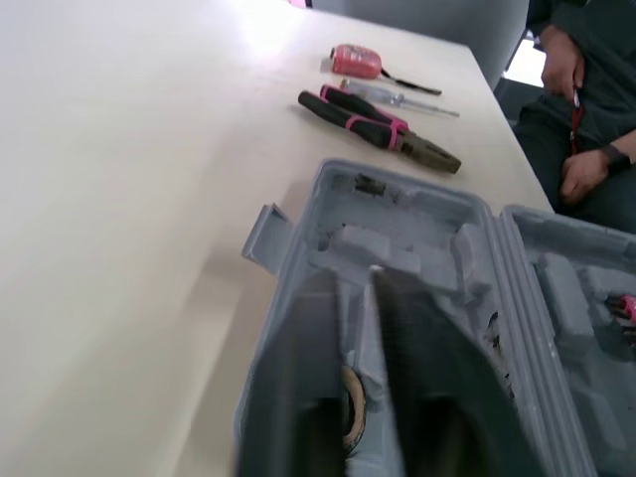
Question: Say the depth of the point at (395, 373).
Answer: Depth: 7.1 centimetres.

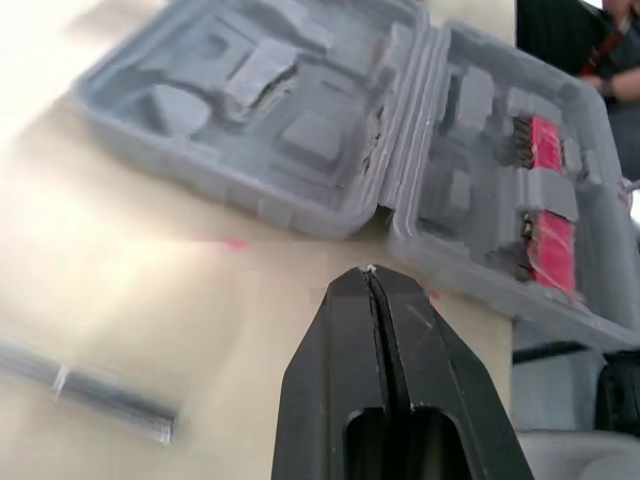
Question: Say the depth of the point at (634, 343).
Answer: Depth: 15.5 centimetres.

